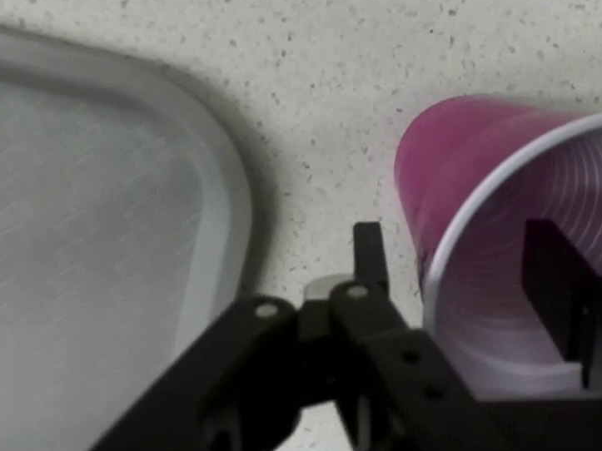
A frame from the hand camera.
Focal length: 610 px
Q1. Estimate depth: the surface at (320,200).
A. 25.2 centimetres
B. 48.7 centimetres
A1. A

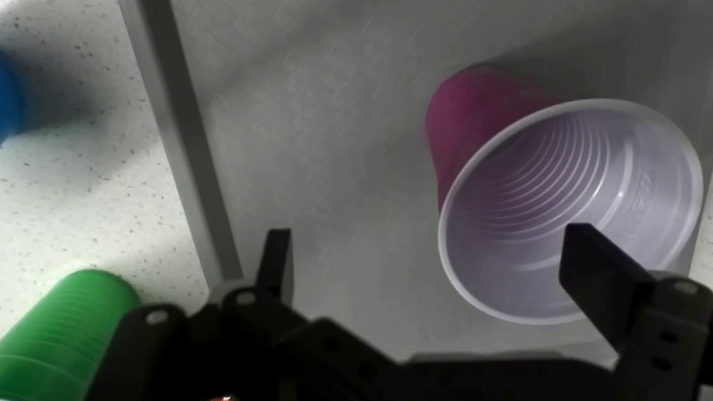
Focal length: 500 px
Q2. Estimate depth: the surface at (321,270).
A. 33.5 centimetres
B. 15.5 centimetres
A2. A

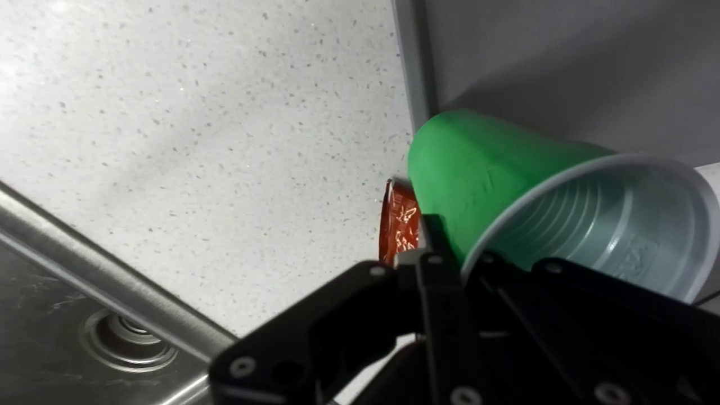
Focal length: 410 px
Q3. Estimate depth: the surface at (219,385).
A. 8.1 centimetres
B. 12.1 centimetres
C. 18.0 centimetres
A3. A

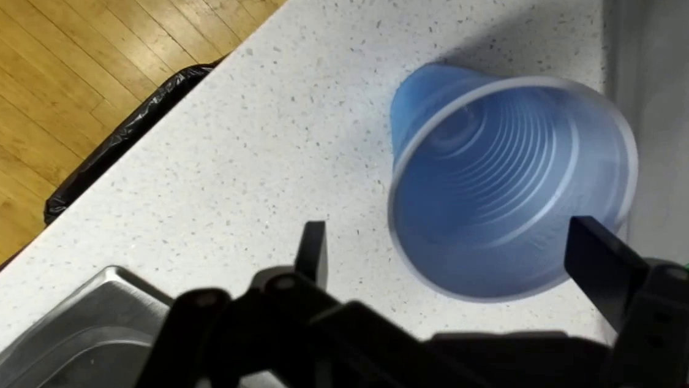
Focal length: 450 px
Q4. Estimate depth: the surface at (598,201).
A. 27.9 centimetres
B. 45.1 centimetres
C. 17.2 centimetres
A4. C

